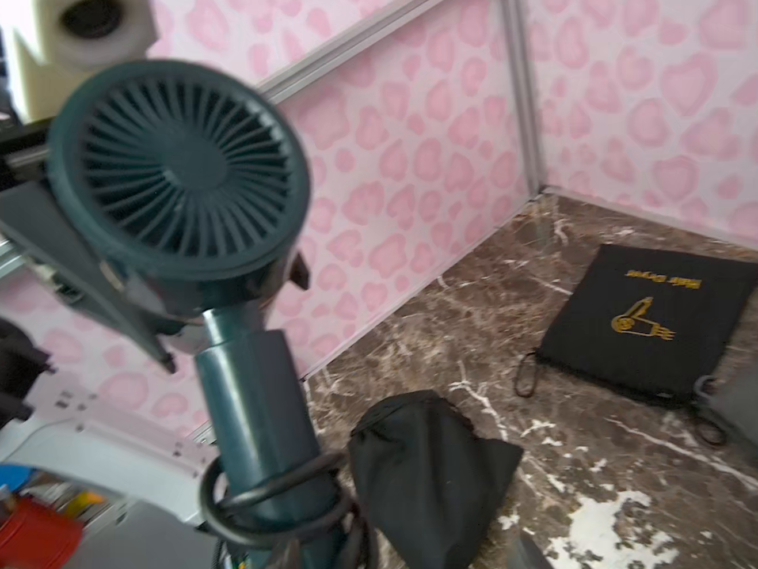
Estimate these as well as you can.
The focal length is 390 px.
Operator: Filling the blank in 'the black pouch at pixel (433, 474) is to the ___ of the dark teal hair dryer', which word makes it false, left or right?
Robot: left
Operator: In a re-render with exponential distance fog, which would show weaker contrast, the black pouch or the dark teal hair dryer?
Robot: the black pouch
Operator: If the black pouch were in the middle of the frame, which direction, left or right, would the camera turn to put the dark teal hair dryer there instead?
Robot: left
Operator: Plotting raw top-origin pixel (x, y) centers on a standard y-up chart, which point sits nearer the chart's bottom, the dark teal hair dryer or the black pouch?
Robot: the dark teal hair dryer
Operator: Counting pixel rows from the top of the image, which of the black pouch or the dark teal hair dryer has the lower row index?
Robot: the dark teal hair dryer
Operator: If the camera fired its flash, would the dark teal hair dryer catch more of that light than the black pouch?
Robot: yes
